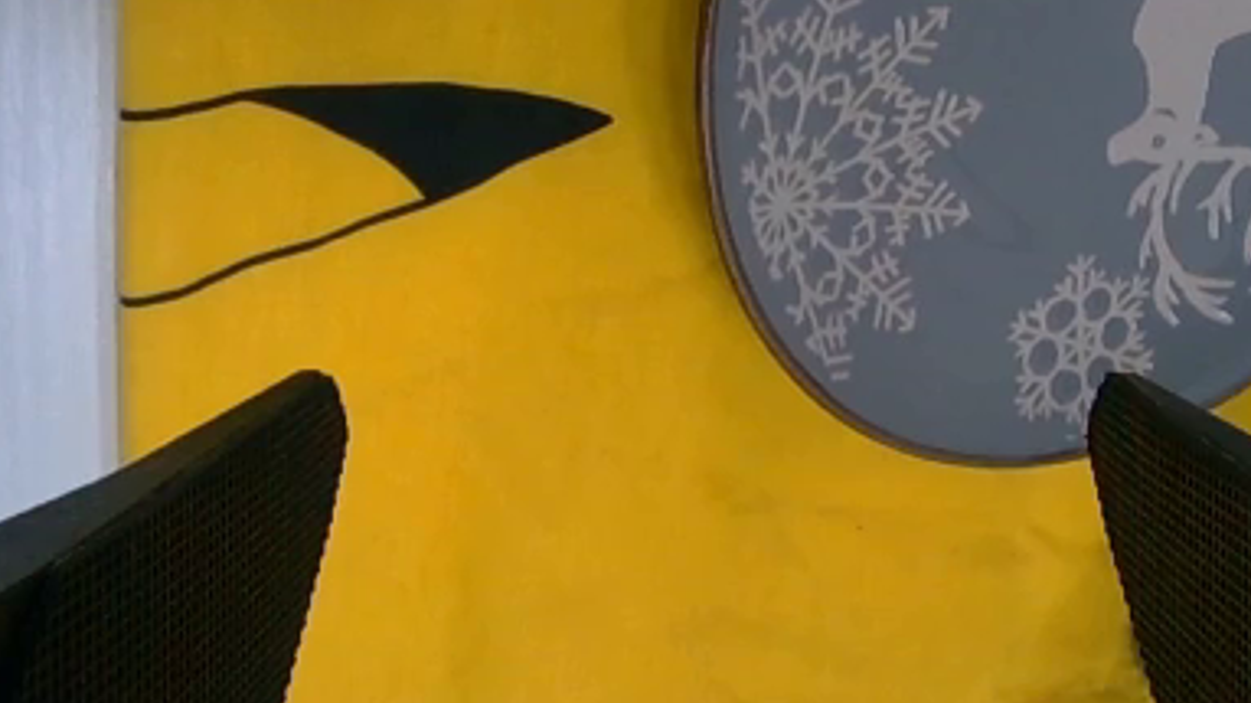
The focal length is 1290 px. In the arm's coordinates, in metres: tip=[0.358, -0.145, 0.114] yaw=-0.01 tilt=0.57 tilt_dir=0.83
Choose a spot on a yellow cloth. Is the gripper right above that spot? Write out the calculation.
Yellow cloth: at (648, 629)
Where the gripper would land: (503, 130)
Error right in the image ≈ 0.026 m
Error up in the image ≈ -0.130 m
Image right, in the arm's axes = (cos(yaw), sin(yaw)) = (cos(-0.01), sin(-0.01)) = (1.000, -0.010)
Image up, in the arm's axes = (-sin(yaw), cos(yaw)) = (0.010, 1.000)
Move = error right · image right + error up · image up = 0.026 · (1.000, -0.010) + (-0.130) · (0.010, 1.000) = (0.025, -0.130) m
New position = tip + move = (0.358, -0.145) + (0.025, -0.130) = (0.383, -0.275) m
Length of the move = √(0.025² + (-0.130)²) = 0.132 m
Lined up (within 0.02 m)? 0.132 ≥ 0.02, so no
